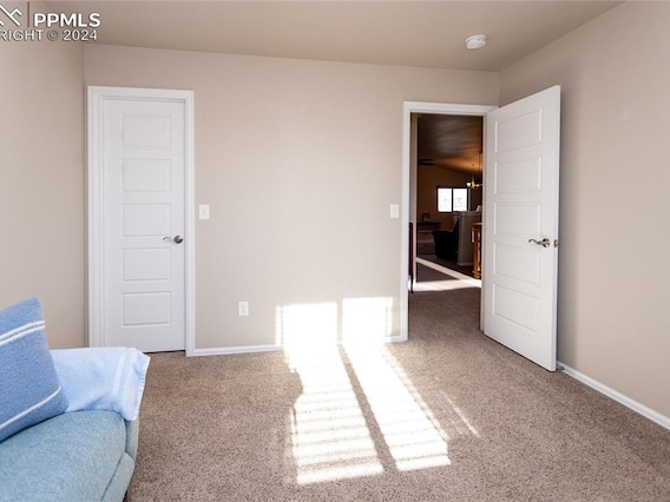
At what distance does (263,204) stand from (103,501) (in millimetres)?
2559

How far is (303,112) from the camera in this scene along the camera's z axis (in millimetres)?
3726

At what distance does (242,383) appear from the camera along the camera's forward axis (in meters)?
3.07

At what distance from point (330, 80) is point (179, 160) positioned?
1.36 meters

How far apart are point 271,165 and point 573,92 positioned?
2222 mm

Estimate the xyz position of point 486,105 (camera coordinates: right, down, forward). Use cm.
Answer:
(133, -127, 408)

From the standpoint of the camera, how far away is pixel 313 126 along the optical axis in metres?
3.75

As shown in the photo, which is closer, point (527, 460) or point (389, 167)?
point (527, 460)

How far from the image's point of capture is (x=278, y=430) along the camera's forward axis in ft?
7.97

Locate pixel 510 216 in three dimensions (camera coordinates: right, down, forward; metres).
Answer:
(1.39, -0.28, 3.71)

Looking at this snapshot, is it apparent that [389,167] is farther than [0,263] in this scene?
Yes

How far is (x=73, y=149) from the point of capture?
322cm

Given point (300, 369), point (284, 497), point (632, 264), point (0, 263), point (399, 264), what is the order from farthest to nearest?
point (399, 264) > point (300, 369) > point (632, 264) > point (0, 263) > point (284, 497)

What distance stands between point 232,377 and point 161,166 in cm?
171

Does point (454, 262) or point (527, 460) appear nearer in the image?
point (527, 460)

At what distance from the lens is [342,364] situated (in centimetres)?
348

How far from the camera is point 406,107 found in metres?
3.89

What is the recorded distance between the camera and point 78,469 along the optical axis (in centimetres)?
128

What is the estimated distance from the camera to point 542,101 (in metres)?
3.26

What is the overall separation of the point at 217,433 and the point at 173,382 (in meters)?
0.83

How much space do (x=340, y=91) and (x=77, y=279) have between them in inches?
97.2

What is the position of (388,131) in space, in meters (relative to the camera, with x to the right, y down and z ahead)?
(0.45, -1.00, 3.88)

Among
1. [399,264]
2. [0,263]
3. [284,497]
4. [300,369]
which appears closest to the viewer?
[284,497]
